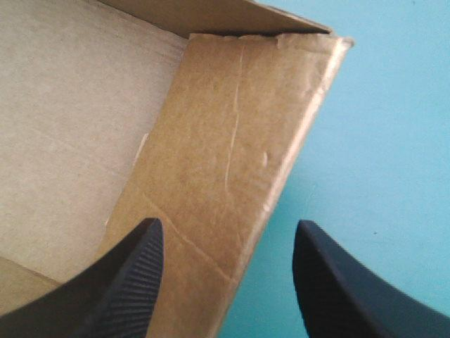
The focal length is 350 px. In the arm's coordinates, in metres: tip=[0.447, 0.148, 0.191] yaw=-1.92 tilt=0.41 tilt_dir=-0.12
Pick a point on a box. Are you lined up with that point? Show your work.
Box: pixel (227, 79)
Where the gripper would land: (228, 244)
Gap right in the image ≈ -0.003 m
Gap up in the image ≈ 0.065 m
Image right, in the arm's axes = (cos(yaw), sin(yaw)) = (cos(-1.92), sin(-1.92)) = (-0.342, -0.940)
Image up, in the arm's axes = (-sin(yaw), cos(yaw)) = (0.940, -0.342)
Move = gap right × image right + gap up × image up = -0.003 × (-0.342, -0.940) + 0.065 × (0.940, -0.342) = (0.062, -0.019) m
Goal = tip + move = (0.447, 0.148) + (0.062, -0.019) = (0.509, 0.129) m
Length of the move = √(0.062² + (-0.019)²) = 0.065 m
Lined up (within 0.02 m)? 0.065 ≥ 0.02, so no
